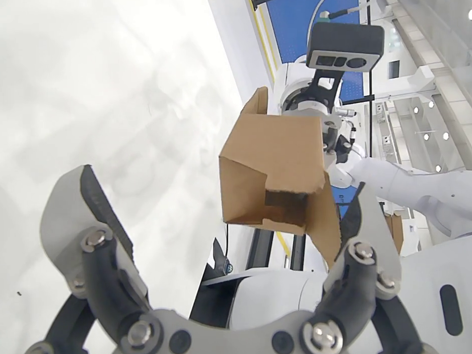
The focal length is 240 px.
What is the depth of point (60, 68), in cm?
24.4
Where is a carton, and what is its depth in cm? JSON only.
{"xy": [274, 165], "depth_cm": 18.4}
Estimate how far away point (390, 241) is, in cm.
9.1
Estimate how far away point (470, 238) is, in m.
0.37
